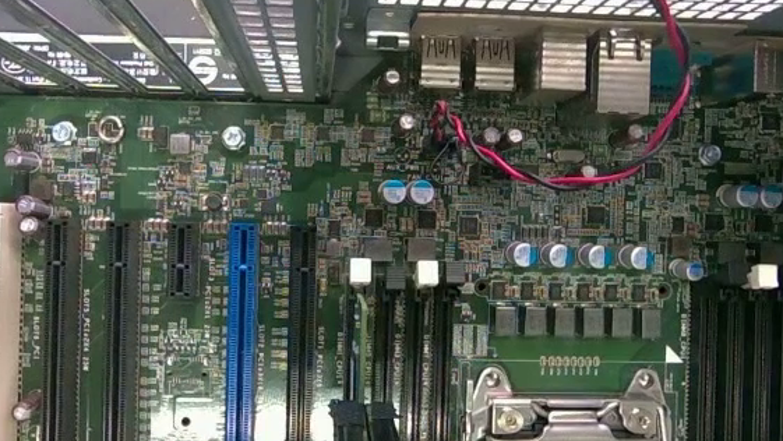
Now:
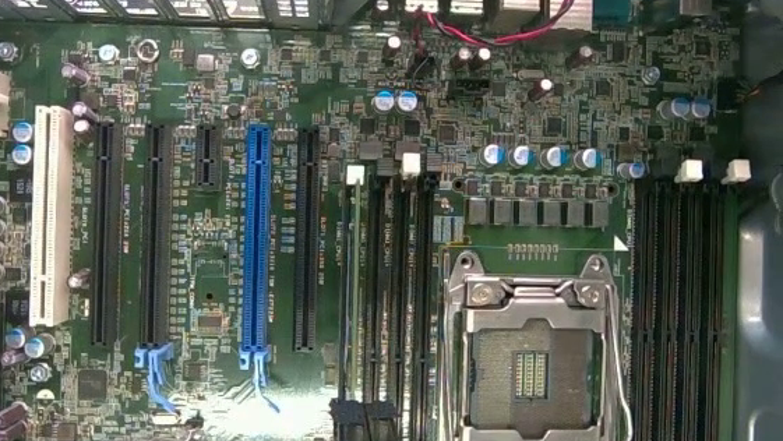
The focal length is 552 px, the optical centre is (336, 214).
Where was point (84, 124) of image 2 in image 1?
[32, 223]
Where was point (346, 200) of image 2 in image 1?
[349, 306]
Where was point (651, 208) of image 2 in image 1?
[710, 315]
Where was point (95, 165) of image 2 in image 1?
[47, 269]
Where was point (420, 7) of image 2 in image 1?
[438, 82]
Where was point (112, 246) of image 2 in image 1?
[68, 363]
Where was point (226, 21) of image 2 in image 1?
[204, 94]
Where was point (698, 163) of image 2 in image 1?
[773, 269]
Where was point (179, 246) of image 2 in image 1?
[150, 362]
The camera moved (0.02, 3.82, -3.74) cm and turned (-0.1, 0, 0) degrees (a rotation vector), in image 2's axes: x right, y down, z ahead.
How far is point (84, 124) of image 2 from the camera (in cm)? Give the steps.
In image 1: (32, 223)
Lens distortion: small
Without the rotation = (32, 223) rotated by (0.1, 0, 0) degrees = (32, 222)
Shift in y = 222 - 124 = 98 px
Pixels from centre = 222 - 214 = 8 px
Depth = (focal length × move down - pixels from centre × move ahead) / shift = (552 × 3.82 - 8 × (-3.74)) / 98 = (2108.64 - (-29.92)) / 98 = 2138.56 / 98 = 21.8 cm
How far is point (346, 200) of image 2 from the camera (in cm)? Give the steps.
In image 1: (349, 306)
Lens distortion: small
Without the rotation = (349, 306) rotated by (0.1, 0, 0) degrees = (349, 305)
Shift in y = 305 - 200 = 105 px
Pixels from centre = 305 - 214 = 91 px
Depth = (focal length × move down - pixels from centre × move ahead) / shift = (552 × 3.82 - 91 × (-3.74)) / 105 = (2108.64 - (-340.34)) / 105 = 2448.98 / 105 = 23.3 cm
